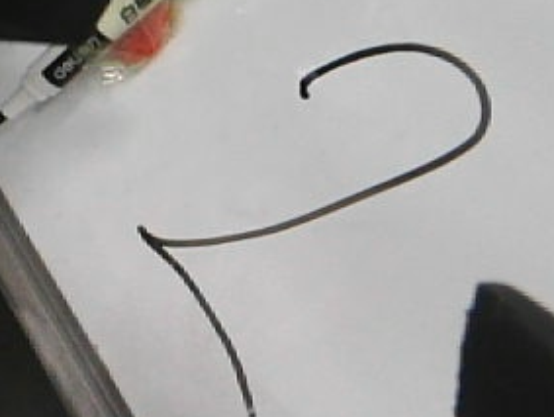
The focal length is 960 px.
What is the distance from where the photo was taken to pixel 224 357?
0.33 m

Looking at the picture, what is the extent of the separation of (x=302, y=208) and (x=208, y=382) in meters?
0.07

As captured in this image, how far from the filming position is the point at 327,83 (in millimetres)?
323

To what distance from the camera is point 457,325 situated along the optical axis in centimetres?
29.7

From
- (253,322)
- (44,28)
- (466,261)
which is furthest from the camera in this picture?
(253,322)

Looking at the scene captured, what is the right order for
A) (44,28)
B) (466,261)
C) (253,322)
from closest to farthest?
(44,28) < (466,261) < (253,322)

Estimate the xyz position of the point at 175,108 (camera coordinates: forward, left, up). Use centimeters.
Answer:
(34.6, 3.6, 3.6)

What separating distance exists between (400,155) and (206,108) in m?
0.07

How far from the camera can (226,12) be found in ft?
1.12

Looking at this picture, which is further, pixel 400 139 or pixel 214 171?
pixel 214 171

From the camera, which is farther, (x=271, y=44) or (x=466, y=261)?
(x=271, y=44)

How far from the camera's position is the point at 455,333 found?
296 mm

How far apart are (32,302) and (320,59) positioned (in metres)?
0.14

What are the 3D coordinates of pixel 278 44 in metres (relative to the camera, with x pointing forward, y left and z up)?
(0.332, -0.001, 0.057)

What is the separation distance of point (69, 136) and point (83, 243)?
4.2cm

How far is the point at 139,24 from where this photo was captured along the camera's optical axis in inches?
13.62

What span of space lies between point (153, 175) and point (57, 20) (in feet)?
0.27

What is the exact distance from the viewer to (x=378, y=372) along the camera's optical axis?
0.997 ft

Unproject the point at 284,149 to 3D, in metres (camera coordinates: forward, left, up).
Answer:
(0.326, -0.003, 0.020)

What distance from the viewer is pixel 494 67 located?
301 millimetres

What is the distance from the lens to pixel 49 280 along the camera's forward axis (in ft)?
1.18
